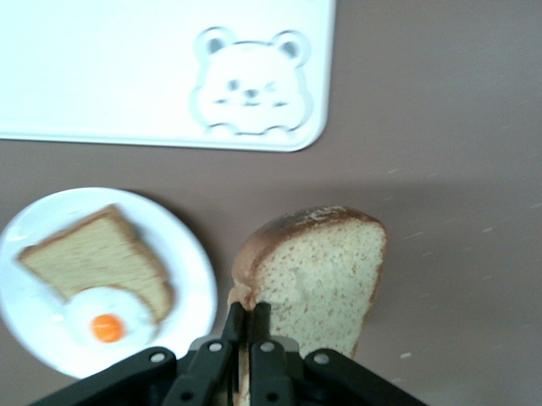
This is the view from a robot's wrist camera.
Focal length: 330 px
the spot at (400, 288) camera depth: 37 centimetres
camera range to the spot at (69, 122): 32 centimetres
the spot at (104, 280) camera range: 33 centimetres
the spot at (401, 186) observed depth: 34 centimetres
